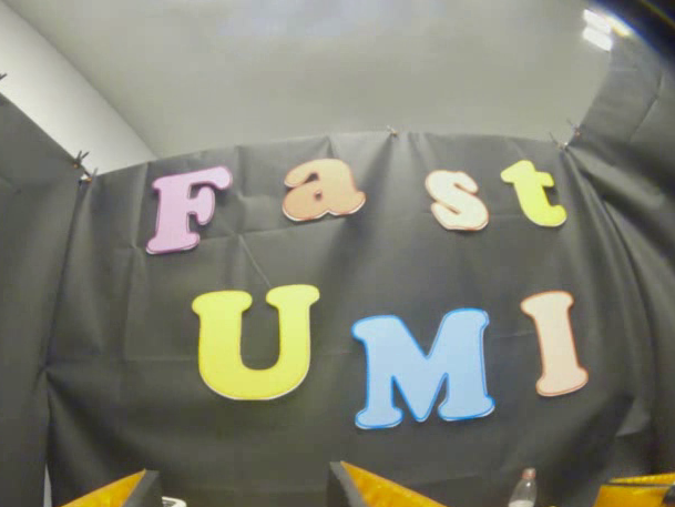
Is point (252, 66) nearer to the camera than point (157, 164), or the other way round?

Point (157, 164)

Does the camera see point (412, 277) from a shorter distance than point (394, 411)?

No

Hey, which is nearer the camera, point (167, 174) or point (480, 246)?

Point (480, 246)

